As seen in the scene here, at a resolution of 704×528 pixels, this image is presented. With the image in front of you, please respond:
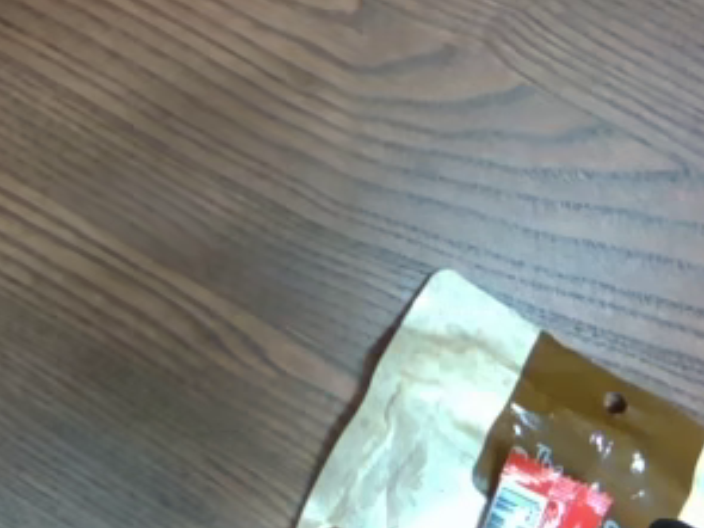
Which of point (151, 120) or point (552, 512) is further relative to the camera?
point (151, 120)

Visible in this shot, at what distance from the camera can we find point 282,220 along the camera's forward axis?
0.290 m

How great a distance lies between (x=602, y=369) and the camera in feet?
0.981

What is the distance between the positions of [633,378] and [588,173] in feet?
0.250

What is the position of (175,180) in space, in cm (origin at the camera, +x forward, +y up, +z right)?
(28.6, 3.1, -6.6)

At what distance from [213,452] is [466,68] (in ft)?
0.558

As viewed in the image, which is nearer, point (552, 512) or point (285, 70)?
point (552, 512)

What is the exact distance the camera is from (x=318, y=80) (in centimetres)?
29.2

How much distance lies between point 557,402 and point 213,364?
12.3cm

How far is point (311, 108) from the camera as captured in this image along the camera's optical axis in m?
0.291

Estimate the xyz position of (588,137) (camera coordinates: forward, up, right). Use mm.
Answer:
(301, 45, 83)

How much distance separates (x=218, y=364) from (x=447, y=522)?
0.098 meters

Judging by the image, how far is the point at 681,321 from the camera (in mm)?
303

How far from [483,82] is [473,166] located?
0.100 feet

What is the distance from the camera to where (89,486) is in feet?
0.924

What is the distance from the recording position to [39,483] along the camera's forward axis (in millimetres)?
280

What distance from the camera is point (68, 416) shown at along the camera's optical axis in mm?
281

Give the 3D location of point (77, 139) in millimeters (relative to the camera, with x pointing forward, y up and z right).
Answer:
(283, 47, -104)

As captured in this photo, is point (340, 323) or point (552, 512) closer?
point (552, 512)

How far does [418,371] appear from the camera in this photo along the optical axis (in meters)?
0.286

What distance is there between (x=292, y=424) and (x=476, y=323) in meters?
0.076
